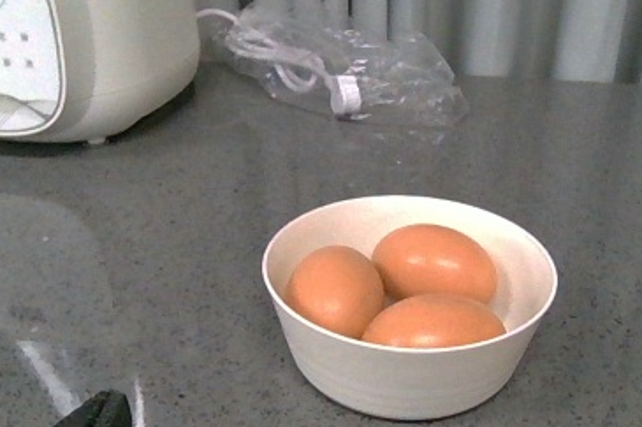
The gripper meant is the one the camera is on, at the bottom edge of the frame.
Ignoring sideways offset, the white bowl near [407, 355] is ahead of the fingertips along the approach axis by 12 cm.
From the hand's current position, the white bowl near [407, 355] is to the right.
